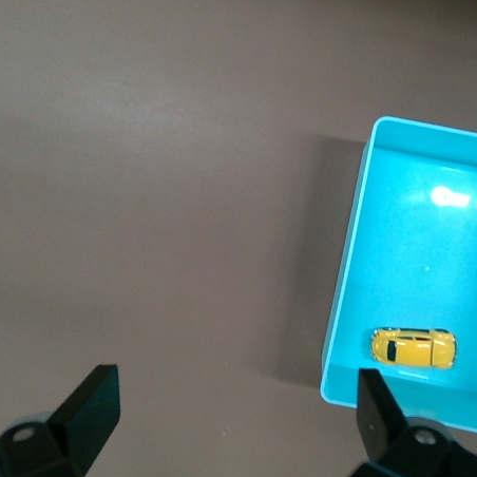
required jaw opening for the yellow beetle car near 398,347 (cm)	4.5
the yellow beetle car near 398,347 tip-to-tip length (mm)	104
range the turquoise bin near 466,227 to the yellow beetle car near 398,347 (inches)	7.2
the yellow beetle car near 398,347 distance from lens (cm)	50.7
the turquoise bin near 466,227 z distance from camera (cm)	53.5
